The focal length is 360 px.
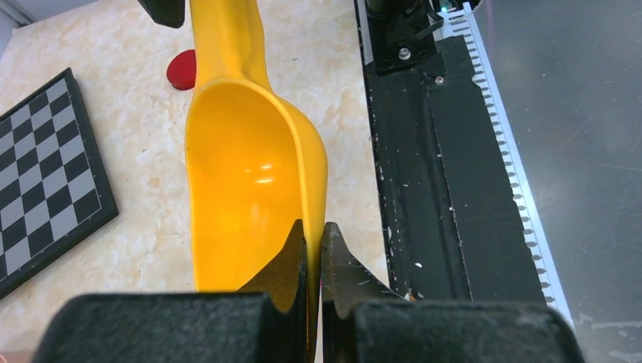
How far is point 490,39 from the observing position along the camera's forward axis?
388 mm

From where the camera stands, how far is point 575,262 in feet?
0.920

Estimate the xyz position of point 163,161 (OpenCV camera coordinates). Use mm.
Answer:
(-205, -26, 458)

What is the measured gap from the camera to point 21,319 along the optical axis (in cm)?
41.8

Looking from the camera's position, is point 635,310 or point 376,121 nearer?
point 635,310

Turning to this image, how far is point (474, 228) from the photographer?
12.27 inches

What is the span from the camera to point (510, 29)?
0.386 m

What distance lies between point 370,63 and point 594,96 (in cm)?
22.6

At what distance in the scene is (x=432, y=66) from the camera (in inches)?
15.22

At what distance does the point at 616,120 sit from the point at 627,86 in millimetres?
38

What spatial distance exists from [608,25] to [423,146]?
0.718 ft

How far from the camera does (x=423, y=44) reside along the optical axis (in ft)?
1.314

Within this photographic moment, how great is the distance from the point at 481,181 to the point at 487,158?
0.081ft

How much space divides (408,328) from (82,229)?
49.2 cm

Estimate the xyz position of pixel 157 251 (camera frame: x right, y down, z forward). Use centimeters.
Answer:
(-18.8, 8.1, 40.3)

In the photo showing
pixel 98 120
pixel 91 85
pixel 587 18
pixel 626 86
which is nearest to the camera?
pixel 626 86

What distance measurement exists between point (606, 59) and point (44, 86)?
29.73 inches

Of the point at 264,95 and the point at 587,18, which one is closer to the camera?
the point at 264,95

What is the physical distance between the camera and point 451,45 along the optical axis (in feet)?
1.295

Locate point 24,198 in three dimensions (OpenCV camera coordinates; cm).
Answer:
(-40.4, 2.3, 47.3)

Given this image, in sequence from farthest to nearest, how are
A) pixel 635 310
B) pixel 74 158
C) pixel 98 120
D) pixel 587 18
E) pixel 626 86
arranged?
pixel 98 120, pixel 74 158, pixel 587 18, pixel 626 86, pixel 635 310

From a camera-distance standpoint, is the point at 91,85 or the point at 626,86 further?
the point at 91,85

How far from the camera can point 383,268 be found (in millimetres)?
326
